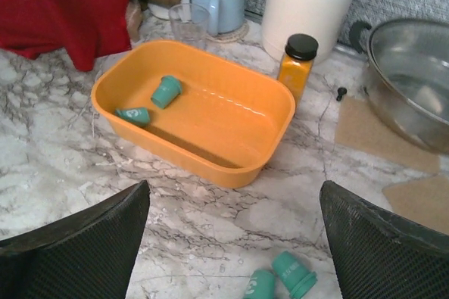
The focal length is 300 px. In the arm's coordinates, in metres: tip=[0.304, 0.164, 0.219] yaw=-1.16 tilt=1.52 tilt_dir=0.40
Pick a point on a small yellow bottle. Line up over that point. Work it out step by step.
Small yellow bottle: pixel (297, 66)
Going straight down, the gripper lands at: (223, 289)
Offset right in the image ≈ 0.089 m
Offset up in the image ≈ 0.258 m
Image right, in the arm's axes = (cos(yaw), sin(yaw)) = (cos(-1.16), sin(-1.16)) = (0.399, -0.917)
Image up, in the arm's axes = (-sin(yaw), cos(yaw)) = (0.917, 0.399)
Move = offset right * image right + offset up * image up = 0.089 * (0.399, -0.917) + 0.258 * (0.917, 0.399) = (0.272, 0.021) m
Target = tip + move = (0.304, 0.164) + (0.272, 0.021) = (0.576, 0.185) m
Distance to move = sqrt(0.272^2 + 0.021^2) = 0.273 m
Already lined up (within 0.02 m)? 0.273 >= 0.02, so no
